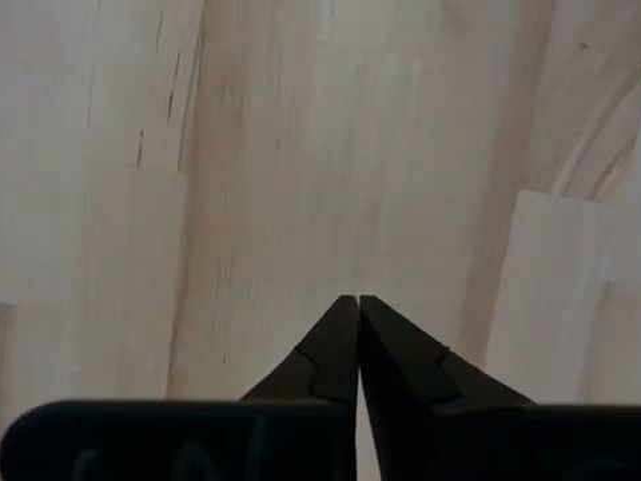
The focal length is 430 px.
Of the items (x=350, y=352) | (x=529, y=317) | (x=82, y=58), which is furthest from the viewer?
(x=529, y=317)

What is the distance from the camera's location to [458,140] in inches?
7.39

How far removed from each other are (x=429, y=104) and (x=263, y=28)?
0.250 feet

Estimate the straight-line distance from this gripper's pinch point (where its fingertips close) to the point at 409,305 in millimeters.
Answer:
91

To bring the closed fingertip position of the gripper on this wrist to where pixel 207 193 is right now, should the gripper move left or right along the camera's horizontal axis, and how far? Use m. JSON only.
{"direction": "left", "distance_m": 0.058}

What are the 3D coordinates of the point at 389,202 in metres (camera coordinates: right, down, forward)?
(0.030, -0.017, 0.189)

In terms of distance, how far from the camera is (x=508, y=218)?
193 millimetres

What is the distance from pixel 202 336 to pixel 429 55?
0.156 meters

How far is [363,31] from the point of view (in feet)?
0.592

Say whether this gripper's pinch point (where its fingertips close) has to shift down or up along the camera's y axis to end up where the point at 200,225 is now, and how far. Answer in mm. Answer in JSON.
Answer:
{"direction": "up", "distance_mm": 27}

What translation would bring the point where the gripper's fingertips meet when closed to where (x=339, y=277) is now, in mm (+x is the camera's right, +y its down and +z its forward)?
(-1, -4, 82)

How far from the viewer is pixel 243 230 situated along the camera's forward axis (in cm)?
18.6

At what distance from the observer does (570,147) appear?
19.1cm

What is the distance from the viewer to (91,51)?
17.5 cm

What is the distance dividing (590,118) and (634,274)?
0.075m

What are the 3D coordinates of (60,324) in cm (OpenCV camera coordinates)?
(-11.3, 3.6, 18.6)

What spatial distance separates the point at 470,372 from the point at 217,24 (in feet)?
0.551

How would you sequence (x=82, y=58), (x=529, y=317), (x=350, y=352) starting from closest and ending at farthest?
(x=350, y=352), (x=82, y=58), (x=529, y=317)

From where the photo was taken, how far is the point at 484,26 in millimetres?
183

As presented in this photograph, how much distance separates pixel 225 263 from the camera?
0.187 m

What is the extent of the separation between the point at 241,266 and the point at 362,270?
53 millimetres

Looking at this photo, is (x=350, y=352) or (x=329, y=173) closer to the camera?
(x=350, y=352)

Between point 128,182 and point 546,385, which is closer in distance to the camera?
point 128,182

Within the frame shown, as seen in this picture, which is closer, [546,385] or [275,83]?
[275,83]

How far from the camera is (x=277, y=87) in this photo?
18.1 cm

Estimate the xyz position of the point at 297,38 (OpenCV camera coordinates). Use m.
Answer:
(-0.010, -0.084, 0.179)

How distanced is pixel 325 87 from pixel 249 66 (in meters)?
0.033
